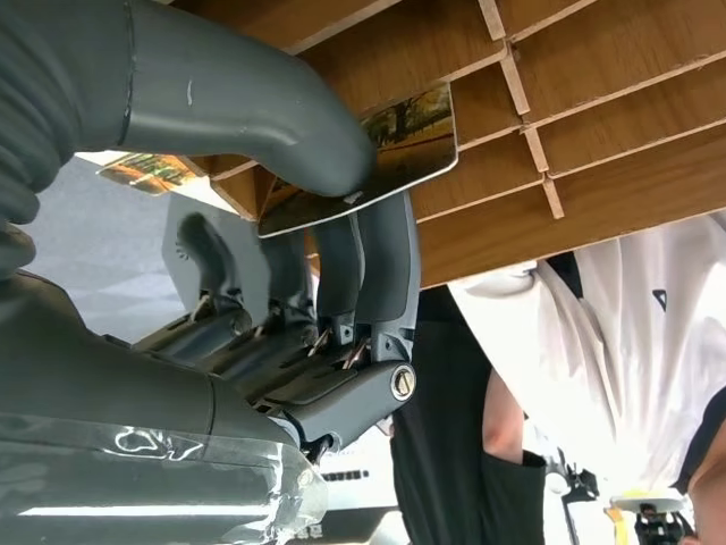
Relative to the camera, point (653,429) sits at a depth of 0.465 m.
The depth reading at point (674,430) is 0.467 m.
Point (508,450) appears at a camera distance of 1.012 m.
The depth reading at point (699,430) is 0.468 m.
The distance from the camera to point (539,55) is 0.139 m.
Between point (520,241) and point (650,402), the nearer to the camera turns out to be point (520,241).
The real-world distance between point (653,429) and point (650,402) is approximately 0.028 m.
